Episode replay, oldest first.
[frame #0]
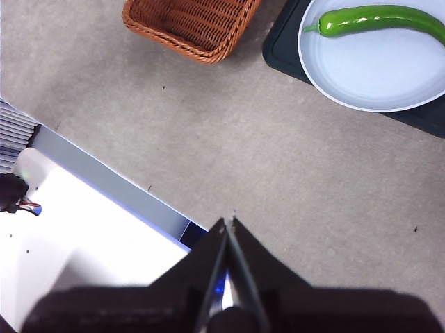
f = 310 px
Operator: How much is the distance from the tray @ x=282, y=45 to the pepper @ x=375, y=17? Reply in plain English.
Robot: Close to 11.9cm.
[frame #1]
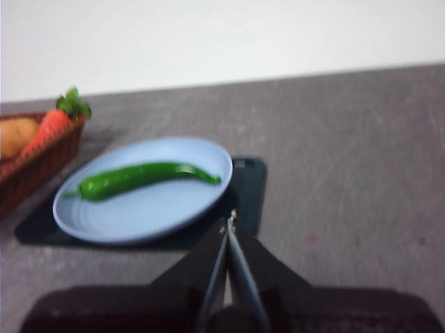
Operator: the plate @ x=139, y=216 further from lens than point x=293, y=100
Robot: no
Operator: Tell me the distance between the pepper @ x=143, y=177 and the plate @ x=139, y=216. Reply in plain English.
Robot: Close to 5.3cm.
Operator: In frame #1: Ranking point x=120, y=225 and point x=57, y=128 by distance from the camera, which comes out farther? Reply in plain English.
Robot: point x=57, y=128
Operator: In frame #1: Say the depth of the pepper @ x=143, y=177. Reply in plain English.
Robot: Close to 37.6cm.
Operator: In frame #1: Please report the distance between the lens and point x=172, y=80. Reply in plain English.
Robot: Roughly 75.5cm from the viewpoint.
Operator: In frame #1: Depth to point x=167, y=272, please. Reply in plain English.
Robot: 8.6cm.
